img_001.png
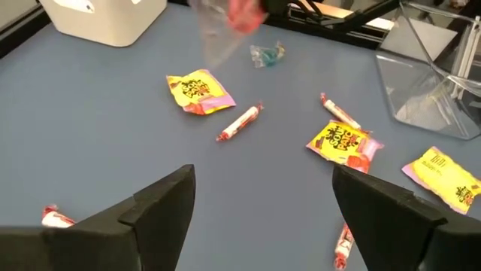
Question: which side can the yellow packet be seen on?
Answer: right

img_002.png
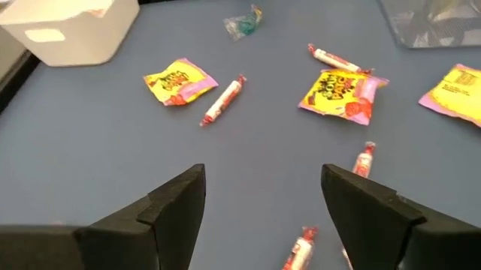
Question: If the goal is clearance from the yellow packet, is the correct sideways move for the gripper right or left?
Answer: left

